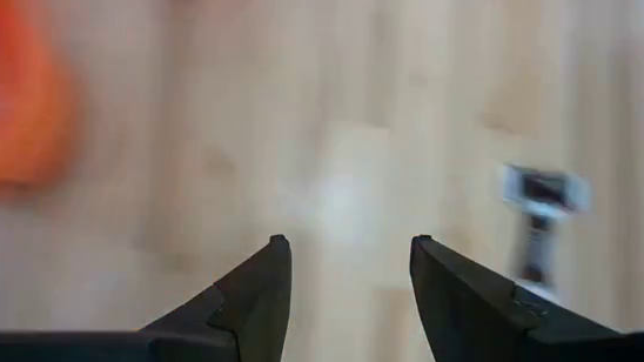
Say the depth of the point at (49, 304). Report lengths in metres. 0.253 m
How far off is the point at (550, 303) from whoever took this picture? Report lengths in metres. 0.067 m
If I'm looking through this camera, how far away is the point at (564, 236)? Report lengths in metres. 0.338 m
